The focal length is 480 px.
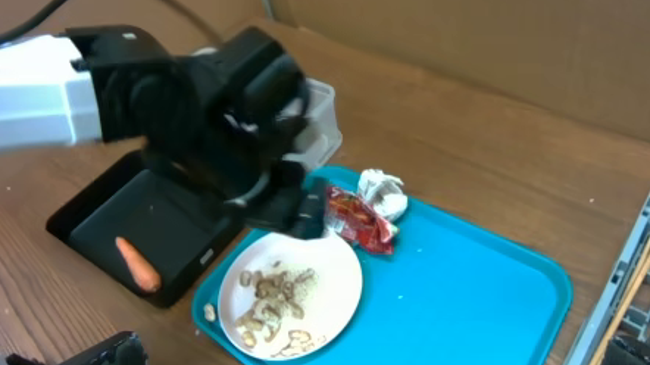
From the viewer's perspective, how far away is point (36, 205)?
33.84 inches

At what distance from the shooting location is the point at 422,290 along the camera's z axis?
1.936ft

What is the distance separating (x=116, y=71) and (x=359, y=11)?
0.69 m

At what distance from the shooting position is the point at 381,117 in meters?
0.83

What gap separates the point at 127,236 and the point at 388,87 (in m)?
0.51

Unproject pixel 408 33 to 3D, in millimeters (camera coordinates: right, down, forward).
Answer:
(153, -273, 863)

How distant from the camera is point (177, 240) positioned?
2.411 ft

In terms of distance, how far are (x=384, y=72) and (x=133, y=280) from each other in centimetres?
55.9

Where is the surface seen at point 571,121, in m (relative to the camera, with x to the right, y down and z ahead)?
(0.394, -0.098, 0.726)

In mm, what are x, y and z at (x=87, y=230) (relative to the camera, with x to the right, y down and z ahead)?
(-372, 75, 790)

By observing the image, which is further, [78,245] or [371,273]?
[78,245]

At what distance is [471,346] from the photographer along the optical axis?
530 millimetres

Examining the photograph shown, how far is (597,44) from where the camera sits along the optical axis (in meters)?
0.62

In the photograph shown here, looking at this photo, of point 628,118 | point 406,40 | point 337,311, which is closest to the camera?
point 337,311

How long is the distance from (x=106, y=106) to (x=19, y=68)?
0.05 m

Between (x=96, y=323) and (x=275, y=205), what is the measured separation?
1.276 feet

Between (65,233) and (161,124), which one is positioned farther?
(65,233)

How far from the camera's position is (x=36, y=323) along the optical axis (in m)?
0.69

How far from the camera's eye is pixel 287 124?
1.346 feet

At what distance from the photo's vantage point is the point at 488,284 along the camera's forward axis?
1.883ft

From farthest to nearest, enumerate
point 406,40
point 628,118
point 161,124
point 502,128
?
point 406,40 → point 502,128 → point 628,118 → point 161,124

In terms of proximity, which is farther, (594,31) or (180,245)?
(180,245)

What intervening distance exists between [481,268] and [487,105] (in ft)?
1.06
